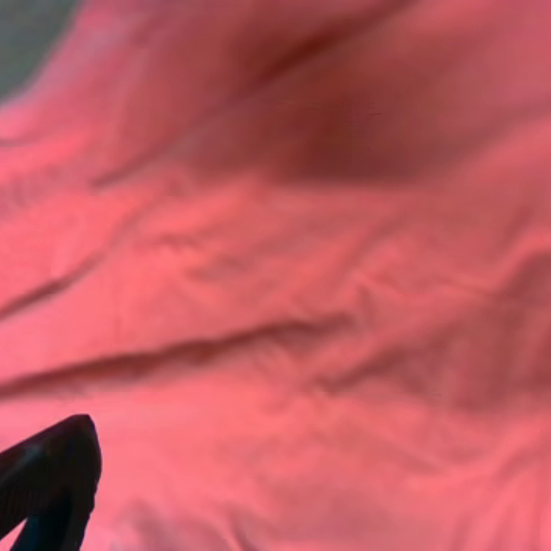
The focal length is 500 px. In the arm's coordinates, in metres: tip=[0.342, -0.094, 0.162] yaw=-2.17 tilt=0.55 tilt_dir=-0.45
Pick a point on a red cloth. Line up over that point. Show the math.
Red cloth: pixel (319, 244)
Where the gripper would land: (370, 377)
Offset right in the picture ≈ -0.027 m
Offset up in the picture ≈ 0.071 m
Picture right, in the arm's axes = (cos(yaw), sin(yaw)) = (cos(-2.17), sin(-2.17)) = (-0.564, -0.826)
Picture up, in the arm's axes = (-sin(yaw), cos(yaw)) = (0.826, -0.564)
Move = offset right × picture right + offset up × picture up = -0.027 × (-0.564, -0.826) + 0.071 × (0.826, -0.564) = (0.074, -0.018) m
New position = tip + move = (0.342, -0.094) + (0.074, -0.018) = (0.416, -0.112) m
Length of the move = √(0.074² + (-0.018)²) = 0.076 m
Lined up before the move (within 0.02 m)? 0.076 ≥ 0.02, so no
